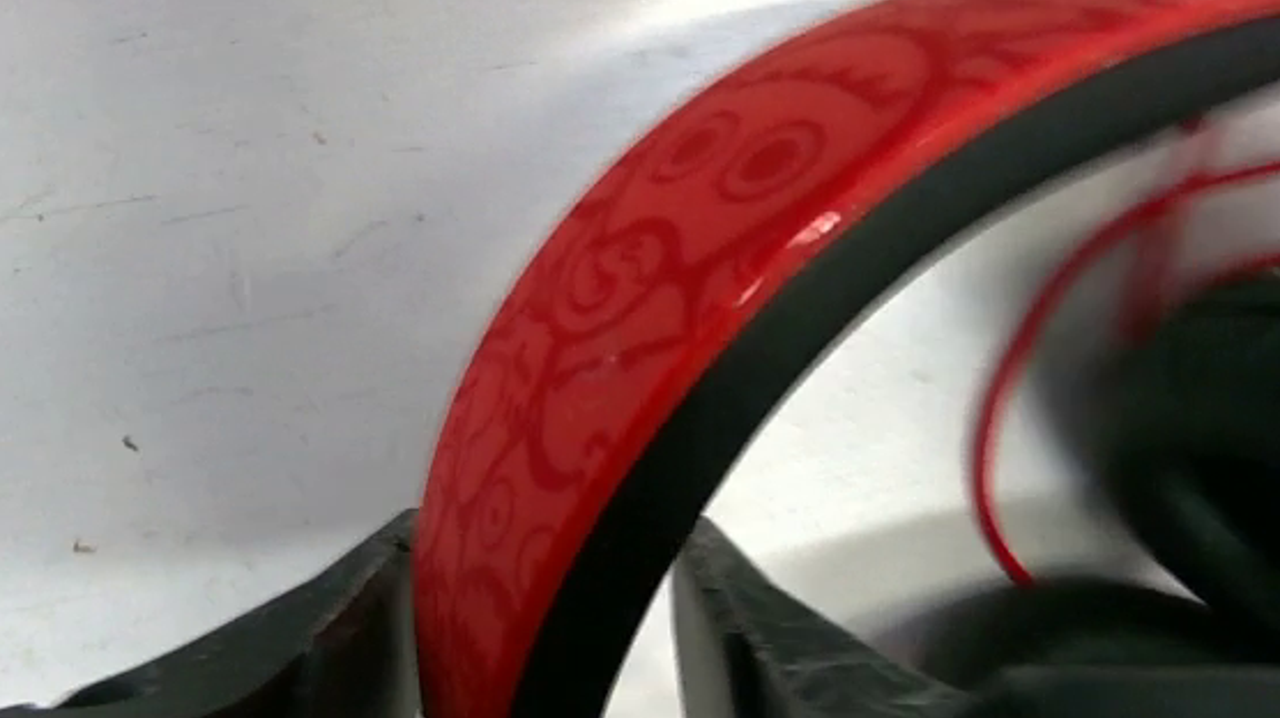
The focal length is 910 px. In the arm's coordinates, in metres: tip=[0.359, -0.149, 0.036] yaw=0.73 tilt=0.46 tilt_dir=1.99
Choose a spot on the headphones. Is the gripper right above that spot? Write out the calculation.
Headphones: at (816, 176)
Where the gripper would land: (553, 533)
Gap right in the picture ≈ 0.020 m
Gap up in the picture ≈ 0.066 m
Picture right, in the arm's axes = (cos(yaw), sin(yaw)) = (cos(0.73), sin(0.73)) = (0.745, 0.667)
Picture up, in the arm's axes = (-sin(yaw), cos(yaw)) = (-0.667, 0.745)
Move = gap right * picture right + gap up * picture up = 0.020 * (0.745, 0.667) + 0.066 * (-0.667, 0.745) = (-0.029, 0.063) m
Target = tip + move = (0.359, -0.149) + (-0.029, 0.063) = (0.330, -0.086) m
Distance to move = sqrt((-0.029)^2 + 0.063^2) = 0.069 m
Lined up (within 0.02 m)? 0.069 >= 0.02, so no
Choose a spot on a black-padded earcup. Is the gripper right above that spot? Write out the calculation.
Black-padded earcup: at (1218, 424)
Where the gripper would land: (553, 533)
Gap right in the picture ≈ 0.110 m
Gap up in the picture ≈ 0.016 m
Picture right, in the arm's axes = (cos(yaw), sin(yaw)) = (cos(0.73), sin(0.73)) = (0.745, 0.667)
Picture up, in the arm's axes = (-sin(yaw), cos(yaw)) = (-0.667, 0.745)
Move = gap right * picture right + gap up * picture up = 0.110 * (0.745, 0.667) + 0.016 * (-0.667, 0.745) = (0.071, 0.085) m
Target = tip + move = (0.359, -0.149) + (0.071, 0.085) = (0.430, -0.064) m
Distance to move = sqrt(0.071^2 + 0.085^2) = 0.111 m
Lined up (within 0.02 m)? 0.111 >= 0.02, so no
